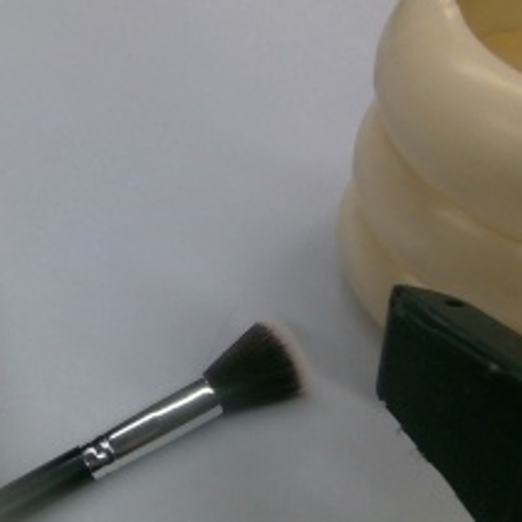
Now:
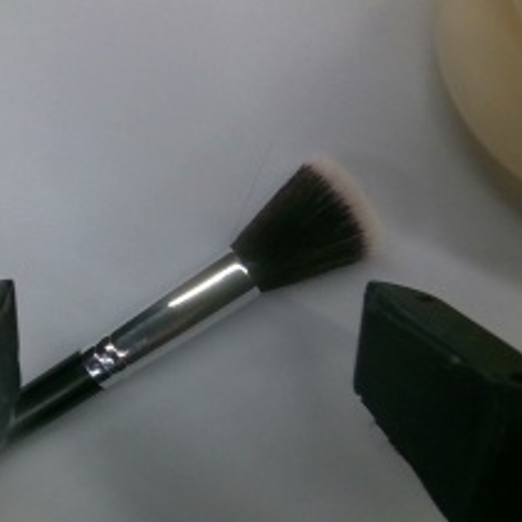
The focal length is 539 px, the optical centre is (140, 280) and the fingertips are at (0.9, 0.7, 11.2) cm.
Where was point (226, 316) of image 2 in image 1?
[196, 427]
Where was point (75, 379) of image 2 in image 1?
[68, 471]
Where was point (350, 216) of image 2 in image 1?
[291, 360]
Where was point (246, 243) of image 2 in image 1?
[216, 371]
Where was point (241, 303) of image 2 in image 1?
[208, 416]
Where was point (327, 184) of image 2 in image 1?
[275, 336]
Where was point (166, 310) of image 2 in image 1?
[152, 416]
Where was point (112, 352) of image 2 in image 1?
[106, 448]
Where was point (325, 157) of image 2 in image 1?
[272, 319]
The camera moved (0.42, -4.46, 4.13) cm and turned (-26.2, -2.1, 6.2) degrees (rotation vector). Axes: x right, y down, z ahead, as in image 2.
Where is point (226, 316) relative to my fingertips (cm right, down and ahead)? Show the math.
Match in image 1: (196, 427)
Lens distortion: small
With the camera's turn undone = (196, 427) rotated by (26.2, 2.1, -6.2) degrees = (217, 168)
Parallax in y = 168 - 316 = -148 px
Pixels from centre = 168 - 280 = -112 px
Depth = (focal length × move down - pixels from centre × move ahead) / parallax = (539 × (-4.46) - (-112) × 4.13) / (-148) = (-2403.94 - (-462.56)) / (-148) = -1941.38 / (-148) = 13.1 cm
Right of the camera = (x - centre x) × depth / focal length = (226 - 140) × 13.1 / 539 = 2.1 cm
Down from the camera = (y - centre y) × depth / focal length = (316 - 280) × 13.1 / 539 = 0.9 cm
Offset = (right, down, depth) - fingertips = (2.1, 0.9, 13.1) - (0.9, 0.7, 11.2) = (1.2, 0.2, 1.9) cm
Is that point where the fingertips would close? no
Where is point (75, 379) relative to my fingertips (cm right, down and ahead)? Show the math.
Match in image 1: (68, 471)
Lens distortion: small
With the camera's turn undone = (68, 471) rotated by (26.2, 2.1, -6.2) degrees = (98, 222)
Parallax in y = 222 - 379 = -157 px
Pixels from centre = 222 - 280 = -58 px
Depth = (focal length × move down - pixels from centre × move ahead) / parallax = (539 × (-4.46) - (-58) × 4.13) / (-157) = (-2403.94 - (-239.54)) / (-157) = -2164.4 / (-157) = 13.8 cm
Right of the camera = (x - centre x) × depth / focal length = (75 - 140) × 13.8 / 539 = -1.7 cm
Down from the camera = (y - centre y) × depth / focal length = (379 - 280) × 13.8 / 539 = 2.5 cm
Offset = (right, down, depth) - fingertips = (-1.7, 2.5, 13.8) - (0.9, 0.7, 11.2) = (-2.6, 1.8, 2.6) cm
Is that point where the fingertips would close? no
